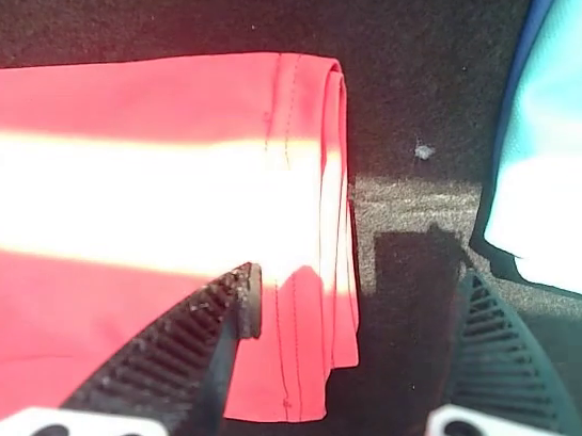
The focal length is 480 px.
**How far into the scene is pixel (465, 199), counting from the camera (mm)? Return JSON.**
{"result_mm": 208}

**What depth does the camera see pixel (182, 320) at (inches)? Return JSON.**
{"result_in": 4.2}

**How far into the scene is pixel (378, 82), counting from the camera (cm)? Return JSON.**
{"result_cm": 18.9}

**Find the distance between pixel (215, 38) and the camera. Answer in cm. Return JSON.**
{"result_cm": 18.3}

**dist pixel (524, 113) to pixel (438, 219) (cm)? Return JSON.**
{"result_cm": 6.1}

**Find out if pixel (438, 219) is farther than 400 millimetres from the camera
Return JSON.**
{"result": false}

